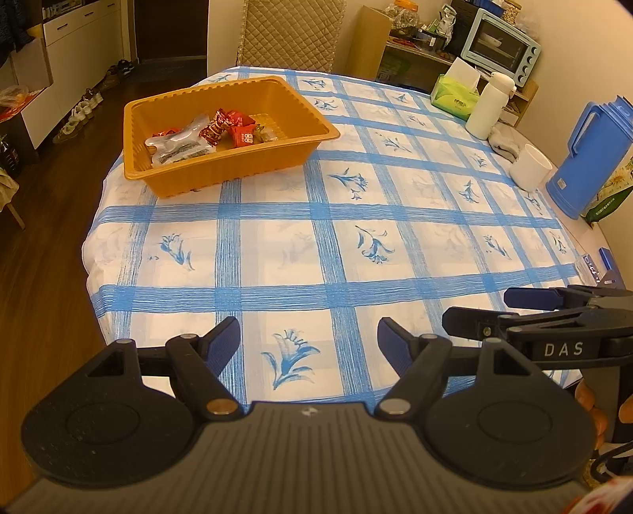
pixel 266,57 vs pixel 434,353, which is further away
Pixel 266,57
What's the camera's distance to pixel 291,304 (inches)?
11.4 in
delta depth pixel 279,377 vs pixel 194,342 (inches)?
5.9 in
Looking at this photo, what's the depth of pixel 275,376 (inches)?
9.7 in
